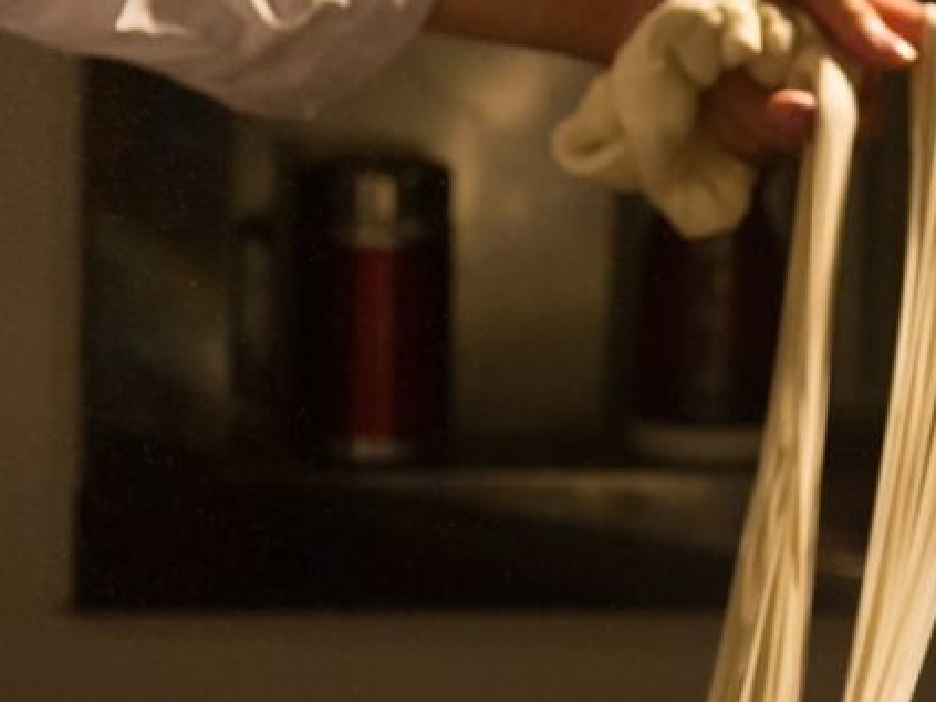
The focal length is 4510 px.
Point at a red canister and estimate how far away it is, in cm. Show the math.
Location: (377, 306)
Opposite edges: (375, 156), (381, 461)
Apparent size = √((381 - 375)² + (461 - 156)²) = 305 px
True size ≈ 19.0 cm
Distance from the camera = focal length · true size / apparent size = 4510 · 19.0 / 305 = 281.0 cm
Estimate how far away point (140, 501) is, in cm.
278.7
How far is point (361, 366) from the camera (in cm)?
280.3
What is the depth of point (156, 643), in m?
2.81
